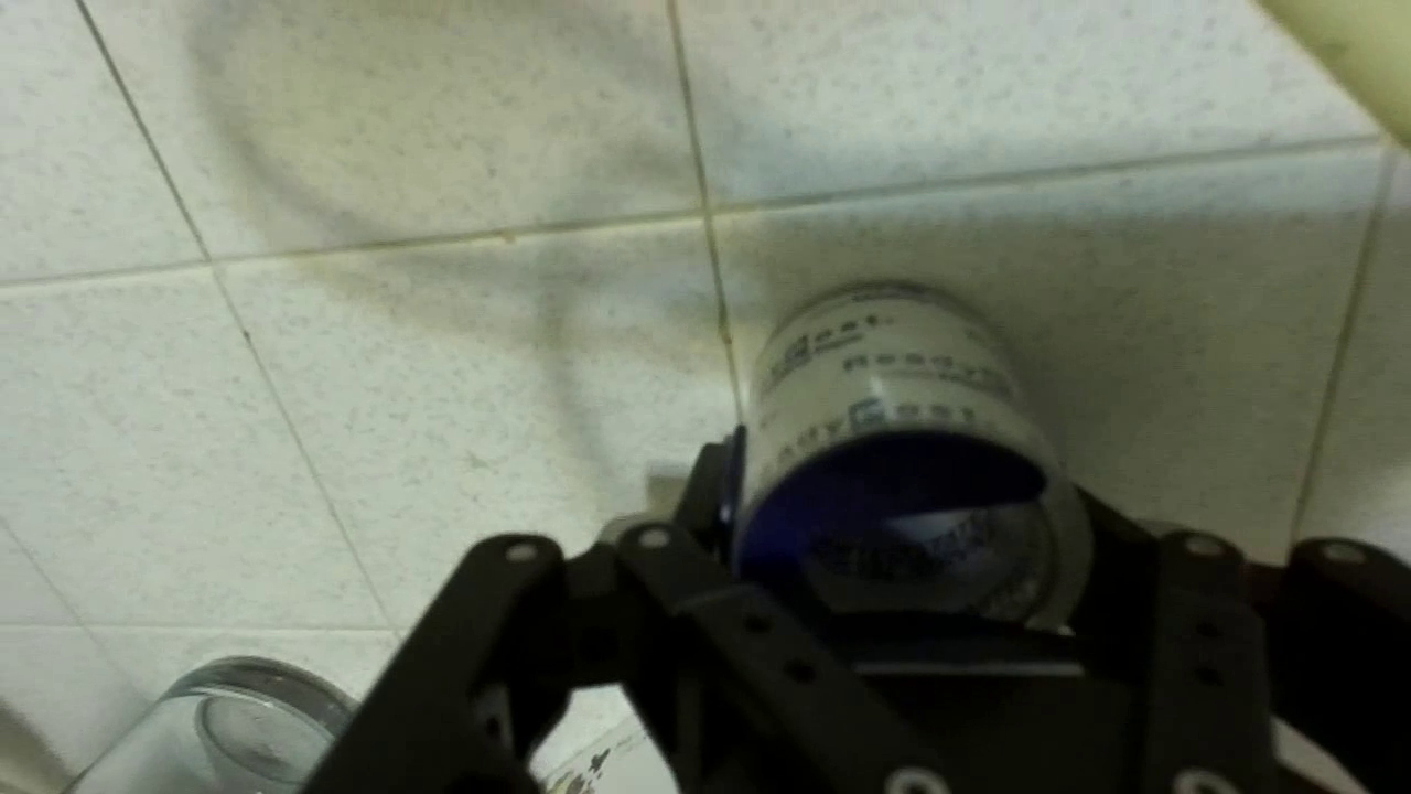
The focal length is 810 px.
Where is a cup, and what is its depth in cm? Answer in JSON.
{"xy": [880, 376], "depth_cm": 12.6}
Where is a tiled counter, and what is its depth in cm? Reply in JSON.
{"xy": [440, 420], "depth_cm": 18.3}
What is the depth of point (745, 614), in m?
0.096
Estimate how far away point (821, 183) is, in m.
0.142
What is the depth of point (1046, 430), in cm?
16.0
